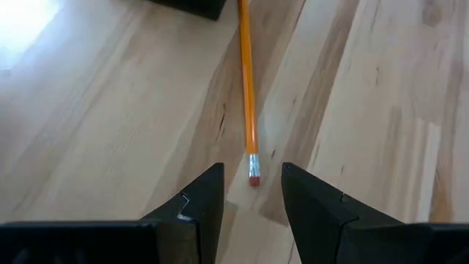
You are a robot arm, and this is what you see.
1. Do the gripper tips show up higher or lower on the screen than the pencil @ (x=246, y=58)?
Lower
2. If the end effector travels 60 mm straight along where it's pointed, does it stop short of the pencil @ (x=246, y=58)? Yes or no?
Yes
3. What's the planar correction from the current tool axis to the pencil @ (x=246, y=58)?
2 mm left, then 48 mm up
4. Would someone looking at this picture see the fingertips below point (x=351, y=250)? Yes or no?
No
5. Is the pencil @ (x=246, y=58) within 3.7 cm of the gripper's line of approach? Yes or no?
No
